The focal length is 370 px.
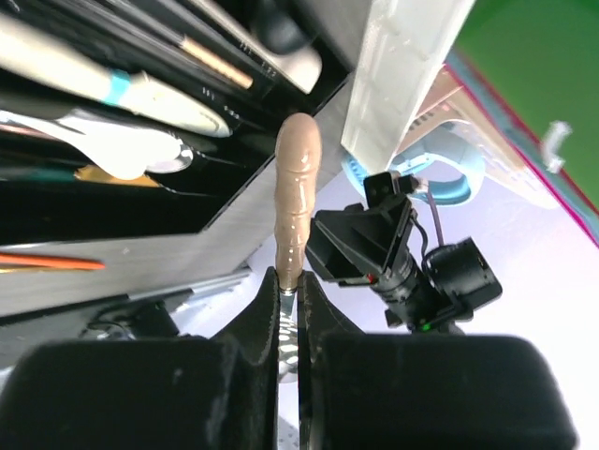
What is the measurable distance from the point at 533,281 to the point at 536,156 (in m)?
0.48

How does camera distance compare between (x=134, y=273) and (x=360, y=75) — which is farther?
(x=134, y=273)

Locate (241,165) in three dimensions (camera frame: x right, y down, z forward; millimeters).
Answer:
(-56, -59, 354)

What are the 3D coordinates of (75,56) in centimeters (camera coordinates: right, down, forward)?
(-11.7, -8.8, 18.8)

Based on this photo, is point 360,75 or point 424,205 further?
point 424,205

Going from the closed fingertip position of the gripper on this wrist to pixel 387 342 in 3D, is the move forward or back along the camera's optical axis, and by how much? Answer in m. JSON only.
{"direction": "back", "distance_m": 0.115}

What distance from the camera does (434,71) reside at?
1.066 ft

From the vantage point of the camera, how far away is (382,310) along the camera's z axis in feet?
2.51

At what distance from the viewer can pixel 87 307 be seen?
46.9 cm

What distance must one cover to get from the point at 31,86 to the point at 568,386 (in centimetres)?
84.7

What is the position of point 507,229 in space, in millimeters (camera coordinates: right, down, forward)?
(392, 4, 689)

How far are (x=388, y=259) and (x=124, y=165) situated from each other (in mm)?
244

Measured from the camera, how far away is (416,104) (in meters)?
0.37

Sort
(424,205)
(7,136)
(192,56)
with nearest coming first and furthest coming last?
(7,136) < (192,56) < (424,205)

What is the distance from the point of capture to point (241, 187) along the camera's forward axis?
35.9 centimetres

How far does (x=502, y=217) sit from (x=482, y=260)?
36.7 centimetres

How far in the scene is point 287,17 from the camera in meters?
0.22

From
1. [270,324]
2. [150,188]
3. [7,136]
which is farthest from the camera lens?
[150,188]

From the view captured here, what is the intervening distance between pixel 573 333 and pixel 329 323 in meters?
0.76

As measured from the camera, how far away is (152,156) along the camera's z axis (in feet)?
0.91

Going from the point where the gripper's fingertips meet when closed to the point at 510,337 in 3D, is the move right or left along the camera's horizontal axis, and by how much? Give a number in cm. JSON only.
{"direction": "right", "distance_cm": 2.4}

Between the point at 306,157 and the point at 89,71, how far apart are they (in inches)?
6.47

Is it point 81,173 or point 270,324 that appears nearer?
point 270,324

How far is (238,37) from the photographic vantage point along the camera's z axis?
237 millimetres

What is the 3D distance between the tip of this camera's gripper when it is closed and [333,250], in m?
0.23

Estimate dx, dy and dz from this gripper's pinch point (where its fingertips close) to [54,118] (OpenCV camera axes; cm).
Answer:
(-13.5, -7.9, 5.5)

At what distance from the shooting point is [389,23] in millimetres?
335
